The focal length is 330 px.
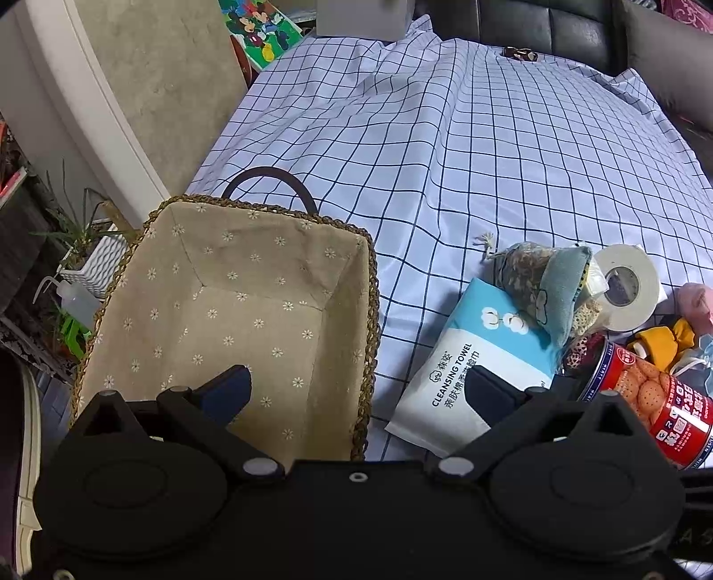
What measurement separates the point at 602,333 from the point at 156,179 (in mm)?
629

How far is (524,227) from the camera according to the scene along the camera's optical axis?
0.341m

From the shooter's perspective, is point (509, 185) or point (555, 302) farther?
point (509, 185)

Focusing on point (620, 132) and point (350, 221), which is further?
point (620, 132)

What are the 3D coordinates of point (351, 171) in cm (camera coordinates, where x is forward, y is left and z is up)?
(37.8, 1.0, 14.3)

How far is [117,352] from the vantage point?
0.190 meters

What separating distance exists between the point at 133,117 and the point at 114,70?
9.2cm

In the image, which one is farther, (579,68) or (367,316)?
(579,68)

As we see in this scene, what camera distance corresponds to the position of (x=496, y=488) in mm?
50

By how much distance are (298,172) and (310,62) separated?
1.308 feet

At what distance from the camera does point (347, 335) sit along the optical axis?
242 millimetres

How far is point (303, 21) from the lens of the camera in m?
0.743

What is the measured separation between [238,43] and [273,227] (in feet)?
1.923

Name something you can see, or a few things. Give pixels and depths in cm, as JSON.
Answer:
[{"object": "woven basket", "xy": [372, 312], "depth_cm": 23.0}, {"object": "checked cloth", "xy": [468, 147], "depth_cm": 41.1}]

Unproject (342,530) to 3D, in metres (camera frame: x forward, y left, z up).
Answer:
(0.044, 0.003, -0.039)

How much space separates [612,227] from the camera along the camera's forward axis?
320 mm

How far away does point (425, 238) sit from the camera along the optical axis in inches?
13.31

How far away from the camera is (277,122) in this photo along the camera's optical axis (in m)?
0.524
